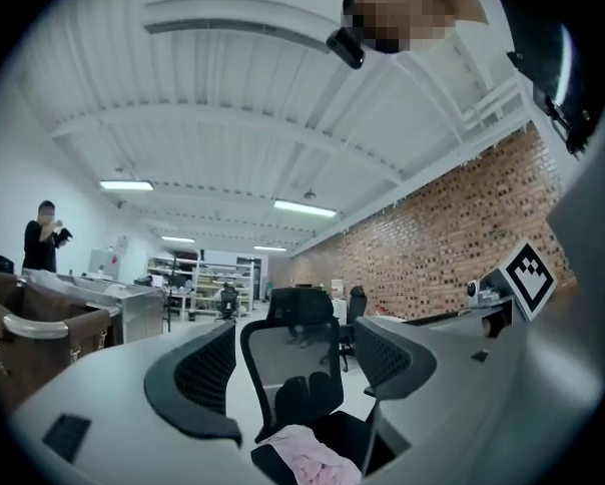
Input: depth from camera for pixel (434, 186)
In m, please. Answer in a sentence.
Output: I'd estimate 1.70 metres.
Input: What depth does the camera see pixel (282, 252) at (m)? Tell me briefly.
Output: 5.91 metres or so.
Input: Need depth of pixel (343, 192) from the camera. In m, please. Tell me briefly.
Output: Close to 2.93 metres.
Input: Of pixel (225, 194) and pixel (411, 154), which one is farther from the camera? Tell me briefly.
Output: Pixel (225, 194).
Input: Camera distance of pixel (389, 311) (m)? Answer in a sentence.
Output: The depth is 2.17 metres.
Input: Give the 3D distance separating pixel (348, 240) and pixel (225, 194). In m, please. Tell me briefly.
Output: About 2.83 metres apart.
Input: depth from camera for pixel (348, 240)
In m, please. Tell me briefly.
Output: Looks like 3.42 metres.
Input: How far do you reckon pixel (411, 154) is from pixel (389, 311) (m)? Tell me briefly.
Output: 2.49 metres or so.
